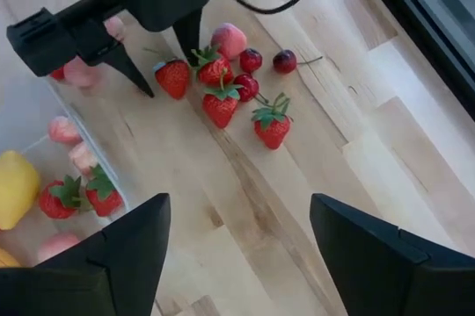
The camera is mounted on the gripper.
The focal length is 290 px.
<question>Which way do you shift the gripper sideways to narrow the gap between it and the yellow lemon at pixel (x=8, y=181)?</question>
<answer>left</answer>
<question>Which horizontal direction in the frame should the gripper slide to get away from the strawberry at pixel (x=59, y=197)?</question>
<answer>right</answer>
